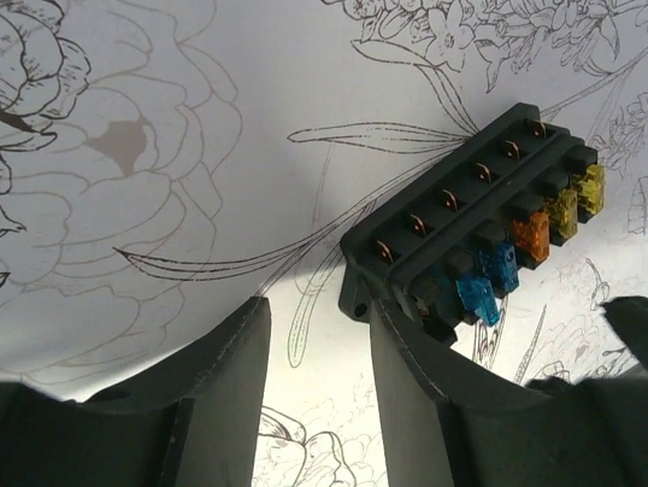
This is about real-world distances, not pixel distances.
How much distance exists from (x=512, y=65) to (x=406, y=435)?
0.483 feet

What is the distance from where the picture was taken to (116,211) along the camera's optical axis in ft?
0.387

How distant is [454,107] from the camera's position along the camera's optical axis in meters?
0.167

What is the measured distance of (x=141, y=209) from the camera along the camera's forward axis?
0.397ft

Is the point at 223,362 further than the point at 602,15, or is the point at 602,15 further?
the point at 602,15

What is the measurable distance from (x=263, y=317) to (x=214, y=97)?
0.202ft

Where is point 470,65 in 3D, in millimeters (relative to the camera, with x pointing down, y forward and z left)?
(-61, 163, -50)

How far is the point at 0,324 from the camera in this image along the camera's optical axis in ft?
0.371

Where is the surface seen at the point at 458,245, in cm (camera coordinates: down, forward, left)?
(0.1, 15.4, -4.4)

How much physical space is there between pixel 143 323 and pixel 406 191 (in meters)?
0.096

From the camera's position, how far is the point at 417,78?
0.153 metres

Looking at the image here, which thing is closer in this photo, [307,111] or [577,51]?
[307,111]

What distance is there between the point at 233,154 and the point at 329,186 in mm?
35

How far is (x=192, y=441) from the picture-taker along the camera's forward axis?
6.6cm

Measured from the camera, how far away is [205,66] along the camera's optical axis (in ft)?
0.382

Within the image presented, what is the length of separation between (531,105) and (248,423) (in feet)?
0.509

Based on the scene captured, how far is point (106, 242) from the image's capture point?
0.119 metres

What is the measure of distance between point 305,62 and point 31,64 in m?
0.066

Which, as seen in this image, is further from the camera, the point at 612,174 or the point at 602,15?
the point at 612,174

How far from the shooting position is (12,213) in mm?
106

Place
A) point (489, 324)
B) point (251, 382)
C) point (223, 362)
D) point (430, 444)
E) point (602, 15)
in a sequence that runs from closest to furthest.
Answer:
point (430, 444), point (223, 362), point (251, 382), point (489, 324), point (602, 15)

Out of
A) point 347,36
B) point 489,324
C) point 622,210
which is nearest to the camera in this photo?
point 347,36

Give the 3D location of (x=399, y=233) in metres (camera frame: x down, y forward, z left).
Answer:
(-0.003, 0.158, -0.025)
